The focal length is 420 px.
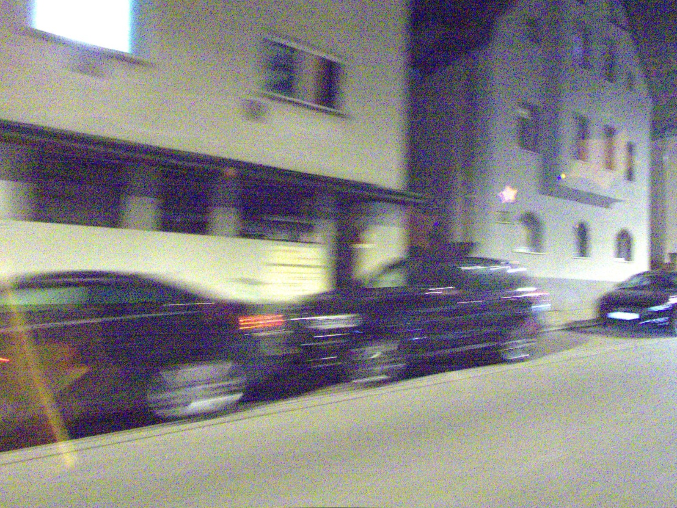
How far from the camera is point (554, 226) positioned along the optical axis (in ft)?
45.4

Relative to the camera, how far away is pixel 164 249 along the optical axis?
765cm

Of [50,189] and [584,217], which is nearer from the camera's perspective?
[50,189]

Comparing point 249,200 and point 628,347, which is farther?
point 249,200

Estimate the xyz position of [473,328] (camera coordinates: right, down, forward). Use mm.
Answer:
(1999, 1054, 6140)

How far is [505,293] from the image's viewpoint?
21.9 ft

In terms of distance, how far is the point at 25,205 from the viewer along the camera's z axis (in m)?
6.63

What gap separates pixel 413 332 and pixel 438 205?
29.4 ft

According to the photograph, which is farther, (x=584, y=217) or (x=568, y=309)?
(x=584, y=217)

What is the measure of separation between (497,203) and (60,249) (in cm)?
1094

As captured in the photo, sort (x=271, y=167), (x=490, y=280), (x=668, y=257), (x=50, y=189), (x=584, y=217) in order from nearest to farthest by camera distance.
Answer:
(x=490, y=280)
(x=271, y=167)
(x=50, y=189)
(x=584, y=217)
(x=668, y=257)

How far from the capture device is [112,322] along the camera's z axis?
3.84m

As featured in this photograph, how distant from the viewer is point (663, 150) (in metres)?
19.2

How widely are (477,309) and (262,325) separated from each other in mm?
3244

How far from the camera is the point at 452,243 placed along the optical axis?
13212 mm

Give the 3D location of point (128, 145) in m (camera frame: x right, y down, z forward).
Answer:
(-3.37, -1.67, 6.71)

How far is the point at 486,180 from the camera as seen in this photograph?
12.2m

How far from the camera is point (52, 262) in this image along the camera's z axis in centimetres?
674

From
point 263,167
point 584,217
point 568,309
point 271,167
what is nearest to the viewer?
point 263,167

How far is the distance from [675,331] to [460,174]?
6.67 metres

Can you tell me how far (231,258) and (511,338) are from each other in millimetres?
5329

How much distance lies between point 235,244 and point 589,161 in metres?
12.7

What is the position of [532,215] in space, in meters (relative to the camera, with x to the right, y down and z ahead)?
(6.20, -1.17, 13.36)
